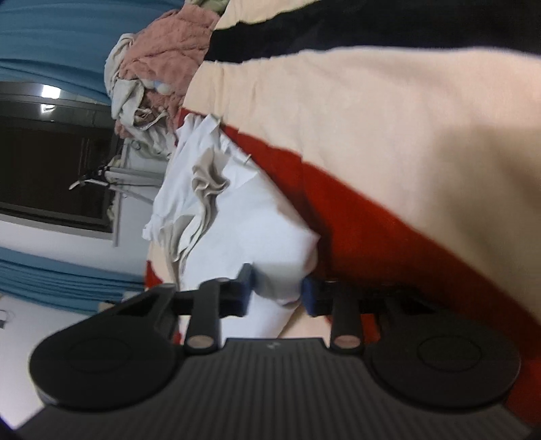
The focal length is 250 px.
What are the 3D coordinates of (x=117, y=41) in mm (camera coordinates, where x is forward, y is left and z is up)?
(1048, 971, 1035)

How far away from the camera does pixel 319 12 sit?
0.669 feet

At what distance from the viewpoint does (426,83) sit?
0.341 feet

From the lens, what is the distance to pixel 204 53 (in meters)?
0.85

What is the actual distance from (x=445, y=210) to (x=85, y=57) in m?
1.79

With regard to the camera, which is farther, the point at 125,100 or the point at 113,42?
the point at 113,42

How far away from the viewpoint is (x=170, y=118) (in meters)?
1.04

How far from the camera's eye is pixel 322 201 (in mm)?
164

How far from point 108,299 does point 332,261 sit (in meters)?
2.14

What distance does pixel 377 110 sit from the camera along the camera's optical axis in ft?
0.44

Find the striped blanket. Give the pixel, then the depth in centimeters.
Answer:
[405, 152], 11.5 centimeters

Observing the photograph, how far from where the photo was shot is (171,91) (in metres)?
0.95

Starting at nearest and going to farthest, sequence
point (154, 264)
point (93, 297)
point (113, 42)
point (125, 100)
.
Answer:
point (154, 264) → point (125, 100) → point (113, 42) → point (93, 297)

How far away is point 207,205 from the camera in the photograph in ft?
0.75

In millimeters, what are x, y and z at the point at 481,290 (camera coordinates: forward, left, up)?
(76, -89, -35)

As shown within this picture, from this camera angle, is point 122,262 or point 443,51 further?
point 122,262

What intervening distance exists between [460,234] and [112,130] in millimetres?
1919

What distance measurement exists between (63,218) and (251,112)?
197.4 cm
